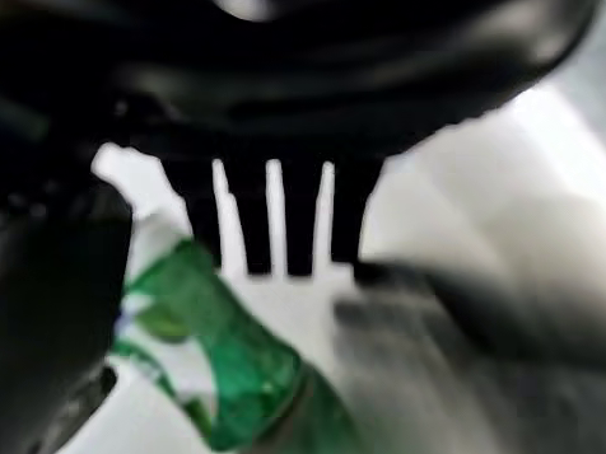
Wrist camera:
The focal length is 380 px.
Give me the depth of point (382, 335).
4.6 in
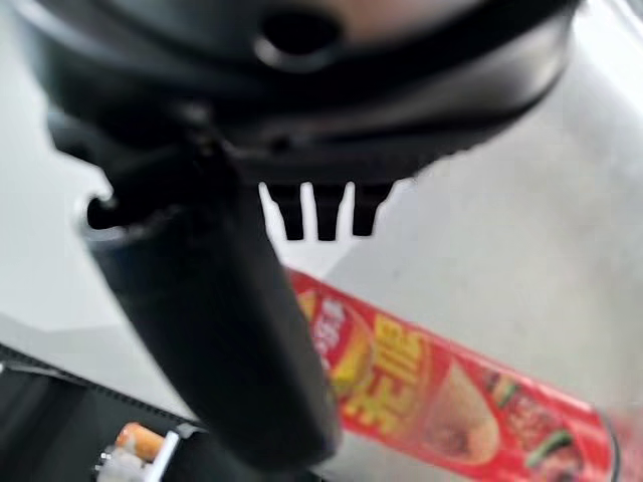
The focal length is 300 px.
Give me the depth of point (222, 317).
2.1 in
